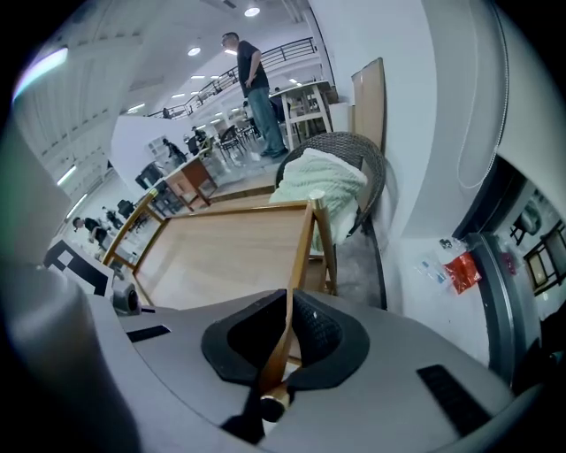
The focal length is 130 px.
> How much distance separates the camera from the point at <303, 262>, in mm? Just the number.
158
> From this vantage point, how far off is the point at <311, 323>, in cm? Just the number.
7.4
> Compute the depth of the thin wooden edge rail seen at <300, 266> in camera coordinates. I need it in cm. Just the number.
15.3
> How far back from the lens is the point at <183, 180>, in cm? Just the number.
153.1
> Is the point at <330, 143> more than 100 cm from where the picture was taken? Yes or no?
no
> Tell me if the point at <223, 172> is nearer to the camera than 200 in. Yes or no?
yes
